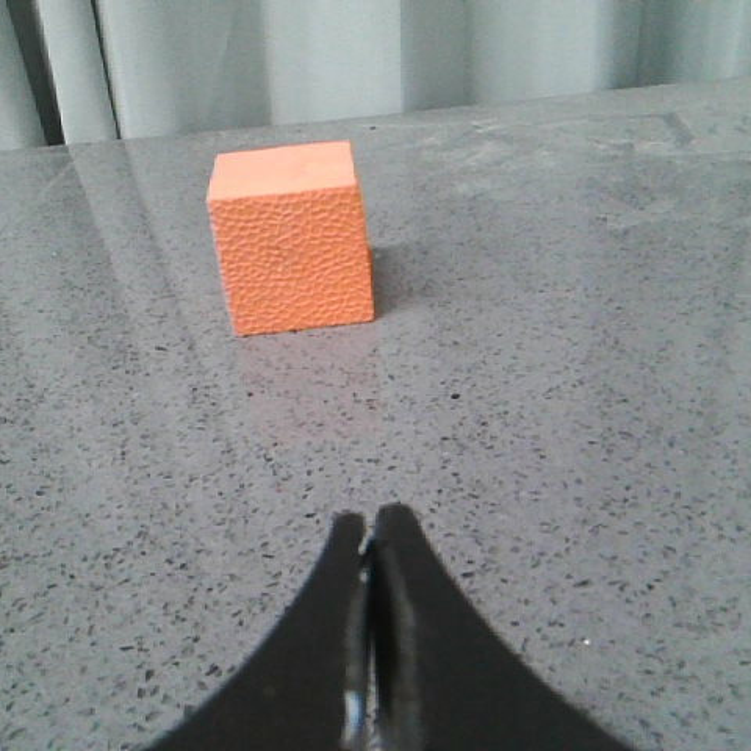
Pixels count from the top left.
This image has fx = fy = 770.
fingertips—the orange cube distance?
(a) 3.6 cm
(b) 6.4 cm
(c) 20.2 cm
(d) 11.3 cm
(c) 20.2 cm
